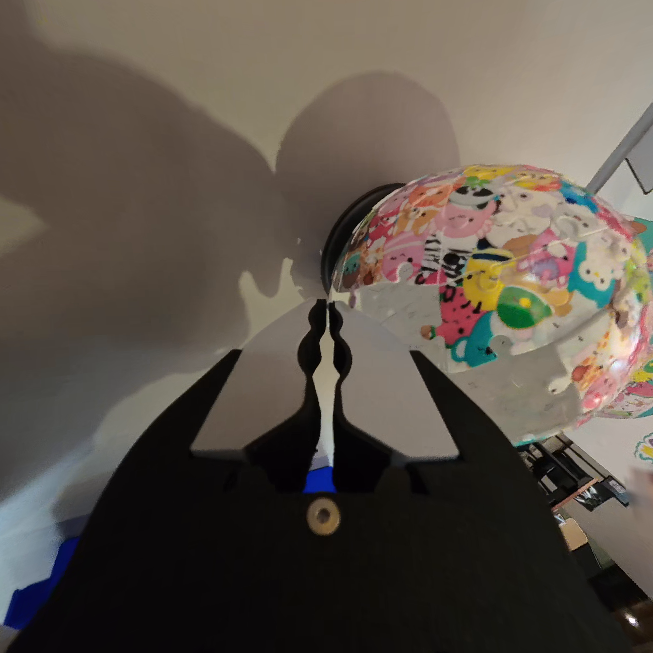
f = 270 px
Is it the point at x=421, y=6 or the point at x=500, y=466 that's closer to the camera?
the point at x=500, y=466

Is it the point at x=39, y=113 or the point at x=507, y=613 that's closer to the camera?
the point at x=507, y=613

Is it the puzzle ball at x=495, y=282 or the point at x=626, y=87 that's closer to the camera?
the puzzle ball at x=495, y=282

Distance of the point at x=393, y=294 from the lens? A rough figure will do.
9 centimetres

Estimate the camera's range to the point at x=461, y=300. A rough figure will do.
8 centimetres

